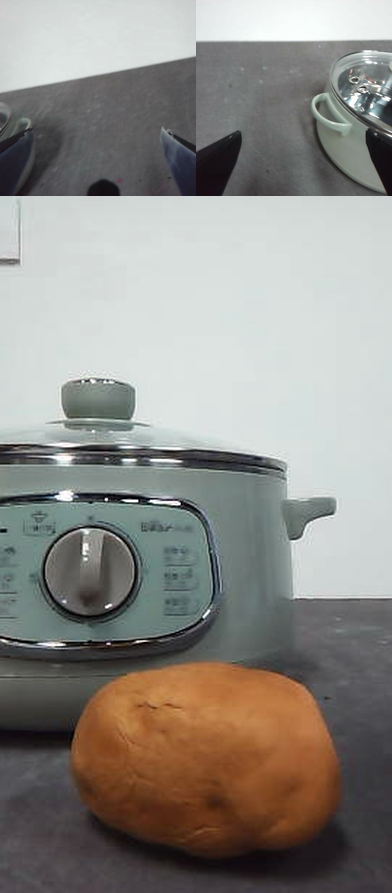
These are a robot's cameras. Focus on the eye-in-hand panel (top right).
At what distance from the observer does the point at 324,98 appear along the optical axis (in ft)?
0.966

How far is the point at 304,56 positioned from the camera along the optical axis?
64.5 cm

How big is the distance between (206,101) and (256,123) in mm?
137

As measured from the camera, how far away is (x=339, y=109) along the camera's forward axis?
0.262 m

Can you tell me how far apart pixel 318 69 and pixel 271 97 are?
199 mm

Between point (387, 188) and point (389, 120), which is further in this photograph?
point (389, 120)

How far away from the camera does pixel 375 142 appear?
0.116 m

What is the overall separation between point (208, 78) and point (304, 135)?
1.008 feet

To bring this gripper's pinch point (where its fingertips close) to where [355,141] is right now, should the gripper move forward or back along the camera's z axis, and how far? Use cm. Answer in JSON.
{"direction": "forward", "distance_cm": 12.0}

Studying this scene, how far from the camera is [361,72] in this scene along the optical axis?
1.231 ft

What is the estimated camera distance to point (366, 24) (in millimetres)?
755

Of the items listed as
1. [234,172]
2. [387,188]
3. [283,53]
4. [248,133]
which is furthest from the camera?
[283,53]

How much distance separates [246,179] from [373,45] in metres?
0.699

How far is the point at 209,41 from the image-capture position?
0.680 m

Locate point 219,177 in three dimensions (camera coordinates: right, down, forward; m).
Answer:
(-0.041, 0.044, 0.105)

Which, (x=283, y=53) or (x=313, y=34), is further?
(x=313, y=34)

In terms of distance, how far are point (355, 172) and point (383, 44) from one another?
671 millimetres

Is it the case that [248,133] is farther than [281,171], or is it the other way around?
[248,133]

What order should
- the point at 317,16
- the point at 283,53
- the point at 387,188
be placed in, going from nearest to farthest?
the point at 387,188
the point at 283,53
the point at 317,16

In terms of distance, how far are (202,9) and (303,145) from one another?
0.564 meters

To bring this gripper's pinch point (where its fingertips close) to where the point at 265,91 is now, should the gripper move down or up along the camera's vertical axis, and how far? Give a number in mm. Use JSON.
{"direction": "up", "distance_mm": 44}

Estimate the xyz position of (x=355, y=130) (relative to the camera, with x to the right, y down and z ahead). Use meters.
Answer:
(0.082, 0.044, 0.245)

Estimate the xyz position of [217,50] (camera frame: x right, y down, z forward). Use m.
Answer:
(-0.252, -0.158, 0.634)

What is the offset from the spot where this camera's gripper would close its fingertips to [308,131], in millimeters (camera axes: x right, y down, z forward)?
(23, 44, 256)

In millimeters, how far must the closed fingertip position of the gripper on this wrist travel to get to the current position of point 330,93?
164

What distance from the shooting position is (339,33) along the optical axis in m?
0.761

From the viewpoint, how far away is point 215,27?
2.188ft
